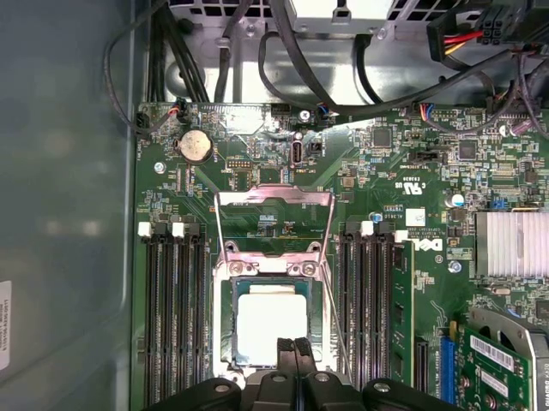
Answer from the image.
the cpu cover at x=272, y=198 vs the point at x=88, y=255 farther: The cpu cover at x=272, y=198
the point at x=235, y=45 / the point at x=499, y=239 distance: 8.6 inches
distance camera to the point at x=388, y=116: 8.9 inches
the point at x=536, y=318 depth estimate: 8.8 inches
range to the point at x=149, y=86: 9.3 inches
depth to the point at x=295, y=259: 8.5 inches
estimated depth of the point at x=235, y=45: 9.5 inches
distance camera to the point at x=499, y=239: 8.4 inches
